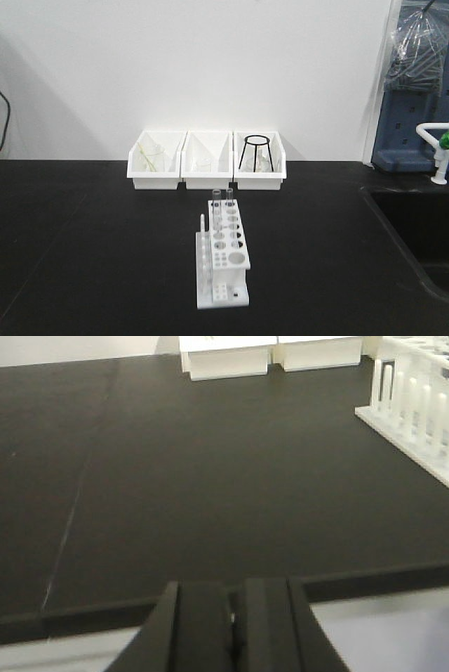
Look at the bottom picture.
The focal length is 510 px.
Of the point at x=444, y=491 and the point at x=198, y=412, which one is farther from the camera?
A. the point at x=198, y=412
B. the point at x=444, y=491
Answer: A
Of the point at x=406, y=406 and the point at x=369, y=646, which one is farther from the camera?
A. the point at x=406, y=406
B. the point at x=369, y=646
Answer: B
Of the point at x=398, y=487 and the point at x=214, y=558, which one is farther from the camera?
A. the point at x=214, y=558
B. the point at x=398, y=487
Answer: B
